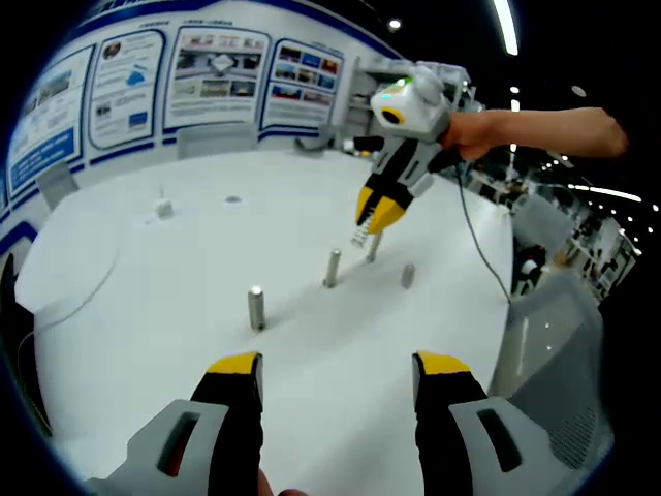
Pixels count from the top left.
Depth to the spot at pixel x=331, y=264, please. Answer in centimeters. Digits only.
27.7
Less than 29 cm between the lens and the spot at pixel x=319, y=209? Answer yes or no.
No
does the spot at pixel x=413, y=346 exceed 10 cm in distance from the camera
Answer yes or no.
Yes
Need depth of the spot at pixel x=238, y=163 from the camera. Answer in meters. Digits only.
0.748
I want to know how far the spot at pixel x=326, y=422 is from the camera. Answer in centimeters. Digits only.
15.2
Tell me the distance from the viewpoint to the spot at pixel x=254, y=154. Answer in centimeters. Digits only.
92.2
